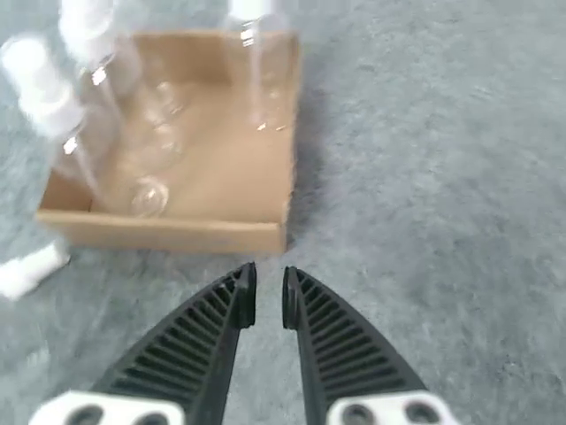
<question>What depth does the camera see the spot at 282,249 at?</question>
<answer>Maybe 26.8 centimeters.</answer>
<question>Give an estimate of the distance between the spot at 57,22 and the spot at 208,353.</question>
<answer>Around 45.8 centimeters.</answer>
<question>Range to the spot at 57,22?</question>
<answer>I'd say 41.7 centimeters.</answer>
